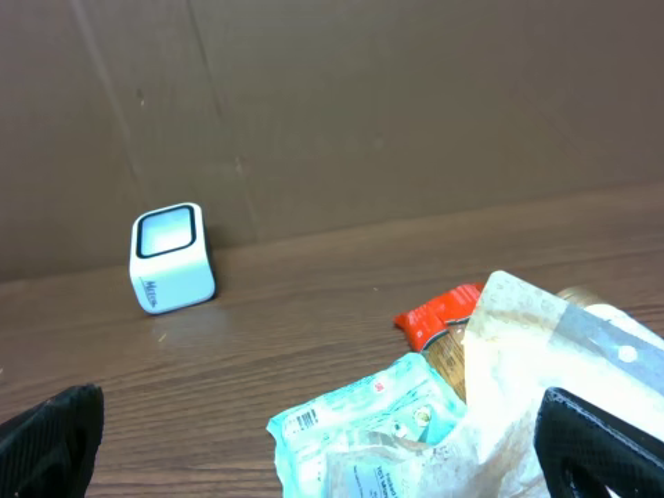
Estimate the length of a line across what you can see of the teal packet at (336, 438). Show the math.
True size ≈ 12.5 cm
Opposite edges: (275, 467), (449, 386)
Size in the image = sqrt((449 - 275)^2 + (467 - 386)^2) = 192 px
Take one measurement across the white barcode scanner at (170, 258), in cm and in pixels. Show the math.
True size ≈ 8.9 cm
Opposite edges: (131, 266), (207, 251)
Size in the image = sqrt((207 - 131)^2 + (266 - 251)^2) = 77 px
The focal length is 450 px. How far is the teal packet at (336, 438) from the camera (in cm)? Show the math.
Depth = focal length * true size / size in the image = 450 * 12.5 / 192 = 29.3 cm
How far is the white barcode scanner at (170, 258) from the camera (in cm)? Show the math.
Depth = focal length * true size / size in the image = 450 * 8.9 / 77 = 52.0 cm
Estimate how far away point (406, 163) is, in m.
0.60
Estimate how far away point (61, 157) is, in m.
0.64
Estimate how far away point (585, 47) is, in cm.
51.8
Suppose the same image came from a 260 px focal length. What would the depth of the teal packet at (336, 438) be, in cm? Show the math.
Depth = focal length * true size / size in the image = 260 * 12.5 / 192 = 16.9 cm
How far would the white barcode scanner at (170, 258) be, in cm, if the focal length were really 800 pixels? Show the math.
Depth = focal length * true size / size in the image = 800 * 8.9 / 77 = 92.5 cm
